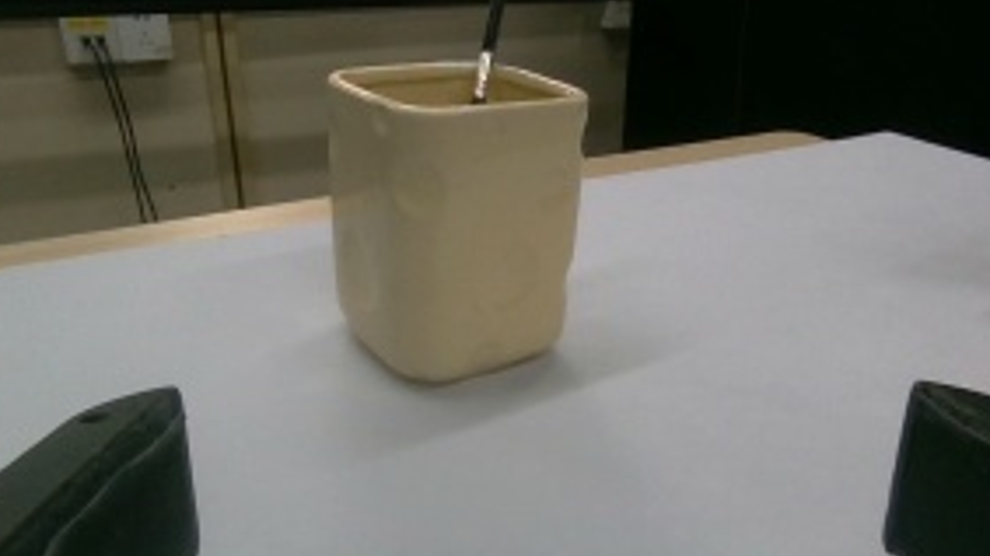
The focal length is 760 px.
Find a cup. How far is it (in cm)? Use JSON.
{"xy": [460, 218], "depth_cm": 26.4}
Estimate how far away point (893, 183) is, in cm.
56.1
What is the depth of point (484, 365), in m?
0.307
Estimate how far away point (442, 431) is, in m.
0.281
